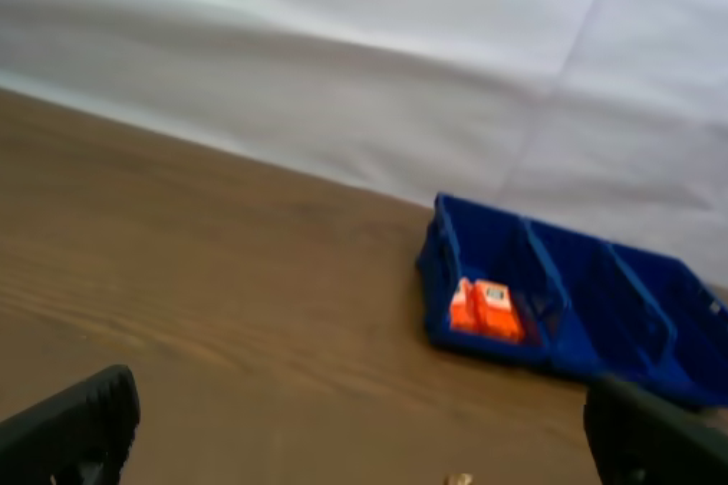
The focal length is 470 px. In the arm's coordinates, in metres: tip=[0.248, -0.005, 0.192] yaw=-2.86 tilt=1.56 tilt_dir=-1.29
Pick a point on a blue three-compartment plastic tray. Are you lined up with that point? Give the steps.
Blue three-compartment plastic tray: at (625, 317)
Going straight down, the gripper lands: below the picture
Error right in the picture ≈ 0.288 m
Error up in the picture ≈ 0.298 m
Picture right, in the arm's axes = (cos(yaw), sin(yaw)) = (cos(-2.86), sin(-2.86)) = (-0.961, -0.278)
Picture up, in the arm's axes = (-sin(yaw), cos(yaw)) = (0.278, -0.961)
Move = error right × picture right + error up × picture up = 0.288 × (-0.961, -0.278) + 0.298 × (0.278, -0.961) = (-0.194, -0.366) m
New position = tip + move = (0.248, -0.005) + (-0.194, -0.366) = (0.054, -0.371) m
Distance to move = √((-0.194)² + (-0.366)²) = 0.414 m
Lined up (within 0.02 m)? 0.414 ≥ 0.02, so no
